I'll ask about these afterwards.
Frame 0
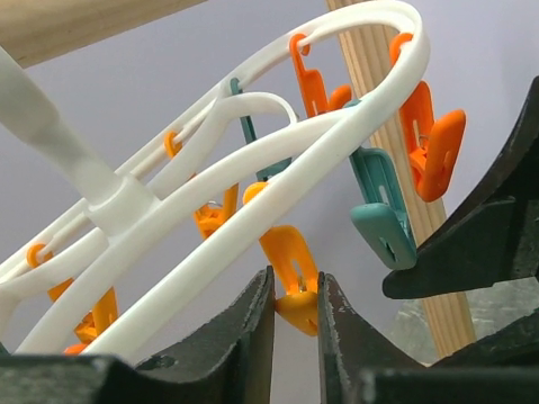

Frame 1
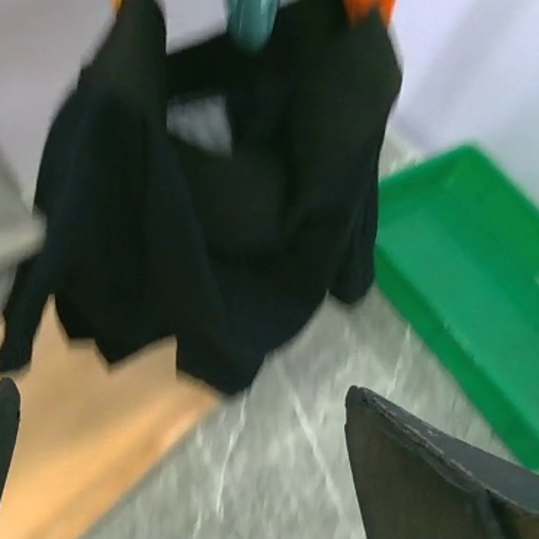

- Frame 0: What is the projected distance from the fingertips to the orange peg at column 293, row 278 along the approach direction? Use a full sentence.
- Depth-wise, along the approach, the orange peg at column 293, row 278 lies in front of the fingers by 0.008 metres.
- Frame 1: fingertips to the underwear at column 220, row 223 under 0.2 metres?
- Yep.
